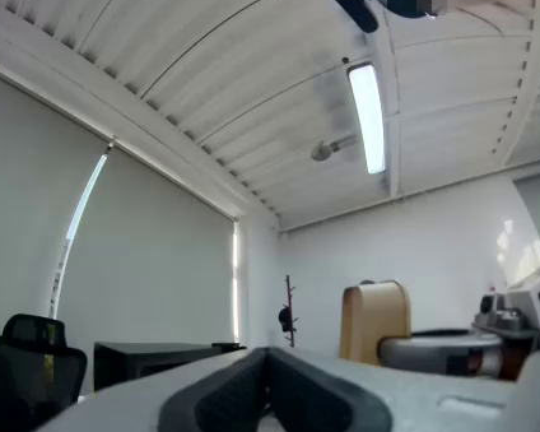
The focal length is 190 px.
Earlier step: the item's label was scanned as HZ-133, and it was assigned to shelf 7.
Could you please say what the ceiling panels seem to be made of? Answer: They seem to be made of ribbed, corrugated metal sheets painted white.
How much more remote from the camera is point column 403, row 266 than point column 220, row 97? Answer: 0.7 m
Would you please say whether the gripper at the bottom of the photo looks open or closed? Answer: It looks closed or nearly closed.
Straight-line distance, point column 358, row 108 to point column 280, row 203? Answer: 1.8 m
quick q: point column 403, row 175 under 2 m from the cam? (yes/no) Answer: No
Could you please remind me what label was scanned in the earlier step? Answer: The scanned label was HZ-133.
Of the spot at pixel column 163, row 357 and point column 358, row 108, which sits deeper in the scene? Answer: Point column 358, row 108
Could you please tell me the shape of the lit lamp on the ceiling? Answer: It is a long, narrow rectangle.
